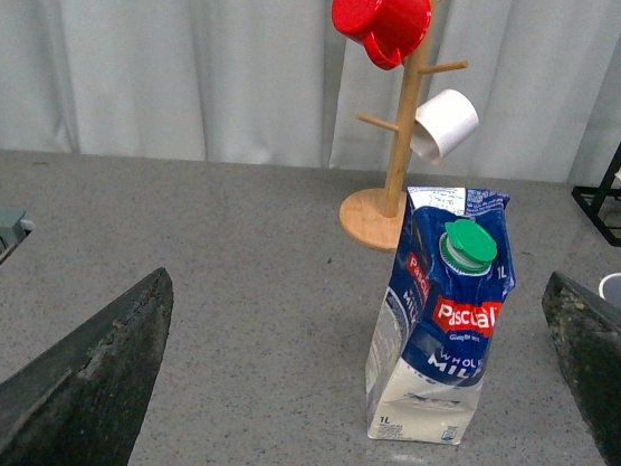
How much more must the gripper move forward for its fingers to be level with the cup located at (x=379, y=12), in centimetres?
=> about 33.7 centimetres
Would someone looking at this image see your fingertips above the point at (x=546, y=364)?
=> yes
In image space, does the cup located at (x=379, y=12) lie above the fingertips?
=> yes
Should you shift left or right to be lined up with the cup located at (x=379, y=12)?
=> right
